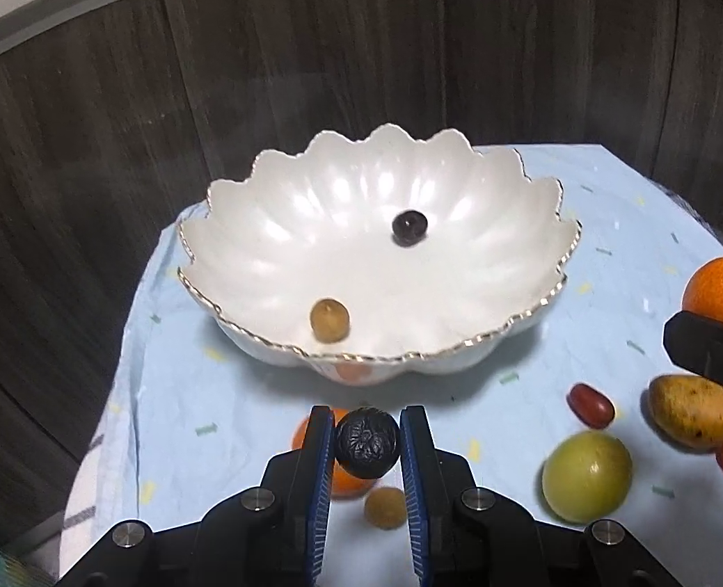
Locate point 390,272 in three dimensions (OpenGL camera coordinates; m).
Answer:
(0.022, 0.016, -0.333)

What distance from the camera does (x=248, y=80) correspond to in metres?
0.474

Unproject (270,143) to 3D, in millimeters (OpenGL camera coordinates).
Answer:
(-122, 202, -543)

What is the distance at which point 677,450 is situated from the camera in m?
0.194

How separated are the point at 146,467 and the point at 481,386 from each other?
215 mm

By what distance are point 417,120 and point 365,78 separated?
14.1 centimetres

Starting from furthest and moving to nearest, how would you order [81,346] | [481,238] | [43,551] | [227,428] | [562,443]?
1. [43,551]
2. [81,346]
3. [481,238]
4. [227,428]
5. [562,443]

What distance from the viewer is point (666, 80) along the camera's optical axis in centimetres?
38.2

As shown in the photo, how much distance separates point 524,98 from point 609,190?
0.834 feet

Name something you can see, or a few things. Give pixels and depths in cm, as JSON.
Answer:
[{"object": "white bowl", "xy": [260, 234], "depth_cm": 35.8}, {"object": "light blue cloth", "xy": [614, 226], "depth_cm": 36.2}, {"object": "green round fruit", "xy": [588, 476], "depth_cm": 16.4}, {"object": "small dark round fruit", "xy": [367, 441], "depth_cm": 11.6}, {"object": "yellow-brown ball", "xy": [330, 320], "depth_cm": 27.5}, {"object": "yellow mango", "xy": [695, 410], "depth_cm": 18.4}]

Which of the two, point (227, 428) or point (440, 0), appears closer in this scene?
point (227, 428)

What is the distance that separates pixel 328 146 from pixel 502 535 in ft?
1.258

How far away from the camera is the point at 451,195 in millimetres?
379

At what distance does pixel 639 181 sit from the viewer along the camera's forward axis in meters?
0.409

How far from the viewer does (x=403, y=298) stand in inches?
12.23

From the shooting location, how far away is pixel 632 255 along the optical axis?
12.95 inches

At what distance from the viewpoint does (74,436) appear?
52.9cm

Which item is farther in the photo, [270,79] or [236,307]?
[270,79]
